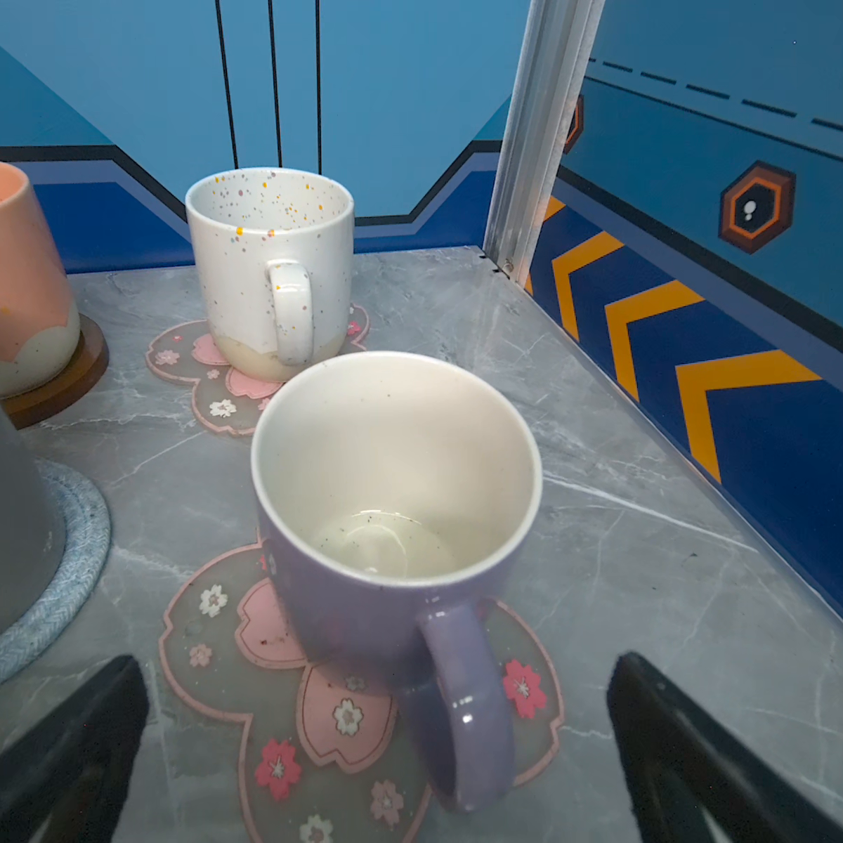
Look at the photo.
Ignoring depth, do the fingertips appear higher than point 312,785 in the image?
yes
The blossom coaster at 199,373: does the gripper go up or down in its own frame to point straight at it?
down
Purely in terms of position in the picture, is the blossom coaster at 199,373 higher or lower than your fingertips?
higher
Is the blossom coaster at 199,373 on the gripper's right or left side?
left
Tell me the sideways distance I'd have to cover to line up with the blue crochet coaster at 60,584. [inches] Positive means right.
-5.0
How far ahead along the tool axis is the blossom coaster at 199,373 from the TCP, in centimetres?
21.5
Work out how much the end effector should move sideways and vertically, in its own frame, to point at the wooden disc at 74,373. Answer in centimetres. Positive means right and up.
(-17.3, -2.1)
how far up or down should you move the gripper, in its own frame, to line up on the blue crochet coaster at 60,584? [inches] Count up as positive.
-2.3
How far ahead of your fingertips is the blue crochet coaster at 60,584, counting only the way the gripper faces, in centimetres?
8.2
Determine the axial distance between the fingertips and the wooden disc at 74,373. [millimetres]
197
